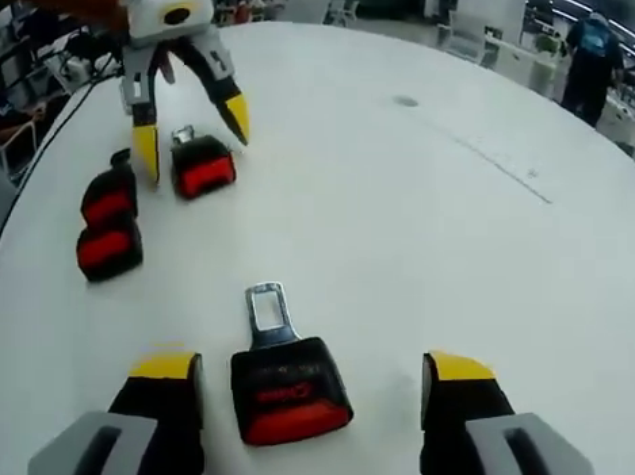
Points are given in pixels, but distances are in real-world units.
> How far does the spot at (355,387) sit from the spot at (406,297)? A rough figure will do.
It's about 7 centimetres.
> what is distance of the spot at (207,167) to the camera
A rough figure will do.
About 22 centimetres.
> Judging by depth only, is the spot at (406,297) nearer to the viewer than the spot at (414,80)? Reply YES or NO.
YES
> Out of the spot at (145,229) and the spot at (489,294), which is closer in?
That's the spot at (489,294).
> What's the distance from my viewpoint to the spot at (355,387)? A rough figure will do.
Close to 13 centimetres.
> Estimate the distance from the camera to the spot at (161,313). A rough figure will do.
I'd say 16 centimetres.
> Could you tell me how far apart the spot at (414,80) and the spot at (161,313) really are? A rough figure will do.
Somewhere around 59 centimetres.
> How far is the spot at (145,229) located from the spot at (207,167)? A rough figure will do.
Roughly 8 centimetres.
